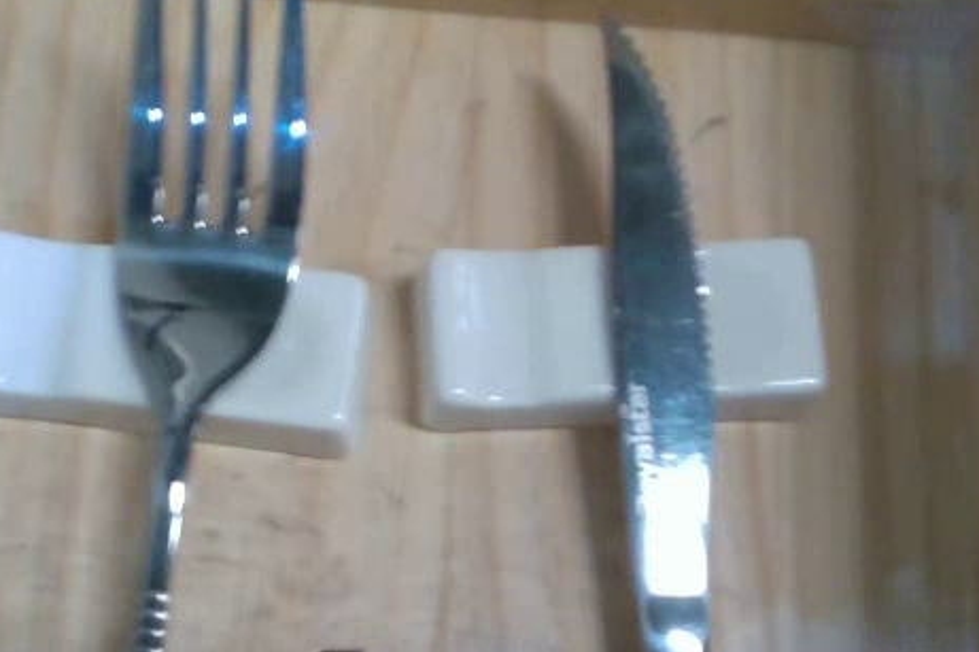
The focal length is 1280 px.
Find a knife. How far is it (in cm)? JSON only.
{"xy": [659, 342], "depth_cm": 24.1}
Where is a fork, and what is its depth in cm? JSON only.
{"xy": [202, 285], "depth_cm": 23.4}
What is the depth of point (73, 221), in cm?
26.0
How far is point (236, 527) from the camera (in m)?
0.244
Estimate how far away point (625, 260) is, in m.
0.244
